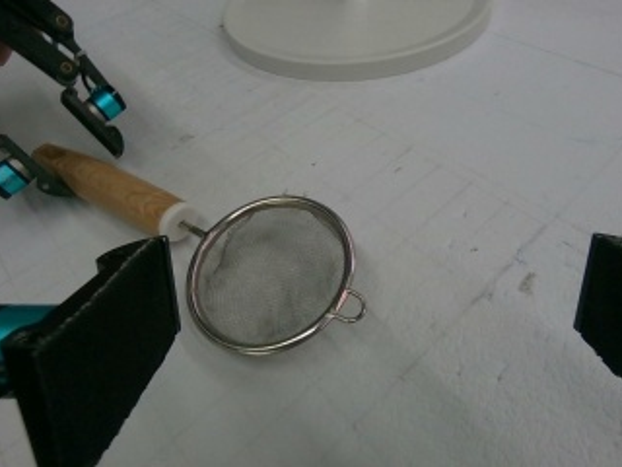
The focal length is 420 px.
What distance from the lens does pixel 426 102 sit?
9.64 inches

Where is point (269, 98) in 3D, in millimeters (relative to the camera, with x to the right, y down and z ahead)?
(-26, -86, 269)

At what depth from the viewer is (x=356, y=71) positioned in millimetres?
265

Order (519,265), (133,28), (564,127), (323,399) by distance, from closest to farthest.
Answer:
(323,399) < (519,265) < (564,127) < (133,28)

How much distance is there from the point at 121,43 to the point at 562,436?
15.21 inches

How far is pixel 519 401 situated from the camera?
0.14 m

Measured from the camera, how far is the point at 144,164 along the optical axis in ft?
0.79

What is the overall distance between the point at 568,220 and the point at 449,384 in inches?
3.66

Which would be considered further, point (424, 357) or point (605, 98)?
point (605, 98)

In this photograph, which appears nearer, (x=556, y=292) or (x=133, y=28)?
(x=556, y=292)

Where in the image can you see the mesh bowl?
(273,271)

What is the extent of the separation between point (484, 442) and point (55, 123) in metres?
0.30

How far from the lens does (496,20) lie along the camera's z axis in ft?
0.97

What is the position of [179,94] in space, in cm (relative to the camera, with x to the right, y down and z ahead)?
(-8.7, -9.3, 28.5)

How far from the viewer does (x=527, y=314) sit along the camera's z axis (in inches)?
6.04

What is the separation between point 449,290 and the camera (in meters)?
0.16

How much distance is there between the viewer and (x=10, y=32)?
199 mm

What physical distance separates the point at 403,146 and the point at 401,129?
1.5 centimetres
